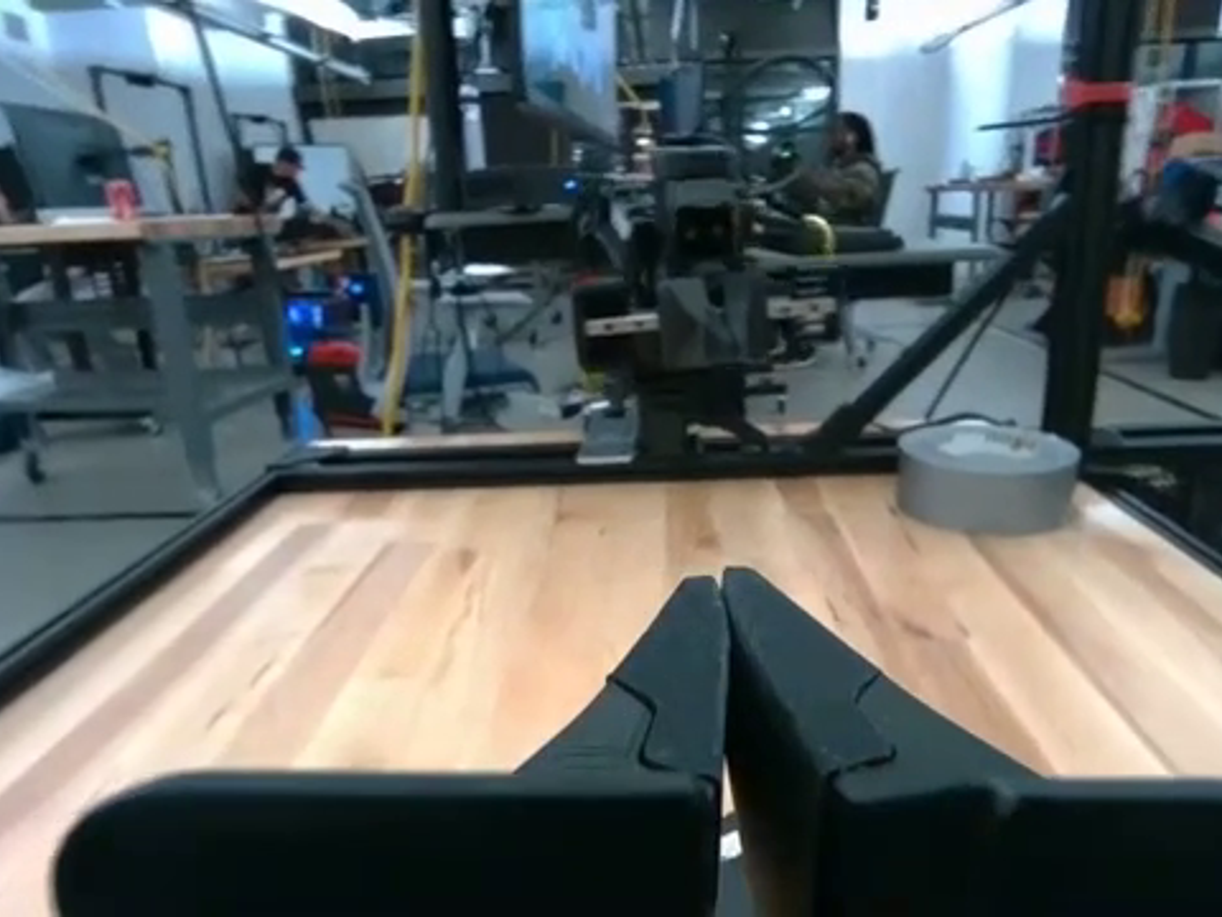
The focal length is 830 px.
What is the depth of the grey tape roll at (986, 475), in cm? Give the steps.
Physical span ≈ 12.9 cm
Opposite edges: (899, 480), (1075, 480)
Span in pixels = 1075 - 899 = 176 px
Distance = focal length * physical span / span in pixels = 830 * 12.9 / 176 = 60.8 cm
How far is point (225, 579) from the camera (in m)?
0.595
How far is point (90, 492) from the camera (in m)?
2.891
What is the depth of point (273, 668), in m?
0.485
